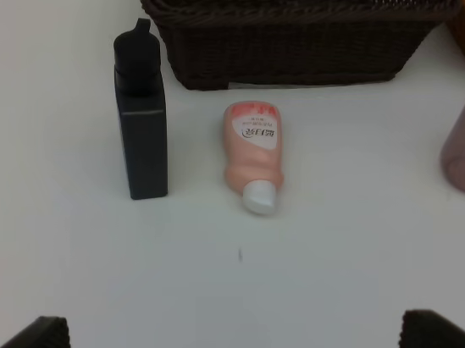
The sideways correction needed to align the end effector with the bottle seen at (252,123) is 1 in to the right.
The Euclidean distance from the gripper fingertips to the dark basket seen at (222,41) is 15 in.
The forward distance from the fingertips along the approach axis to the bottle seen at (252,123) is 14 in.
